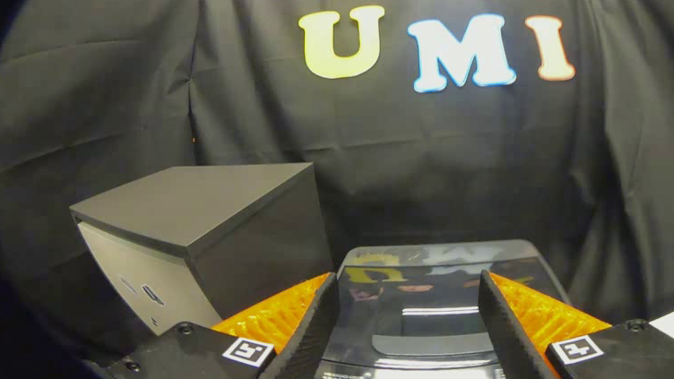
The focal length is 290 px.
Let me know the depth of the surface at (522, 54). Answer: Roughly 75.9 centimeters from the viewpoint.
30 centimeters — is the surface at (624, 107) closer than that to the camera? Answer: No.
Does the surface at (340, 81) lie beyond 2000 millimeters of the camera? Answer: No.
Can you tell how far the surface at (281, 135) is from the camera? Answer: Somewhere near 107.7 centimeters.
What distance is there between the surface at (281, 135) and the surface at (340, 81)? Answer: Estimated: 31.1 centimeters.
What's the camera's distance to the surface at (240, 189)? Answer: Estimated at 40.7 centimeters.
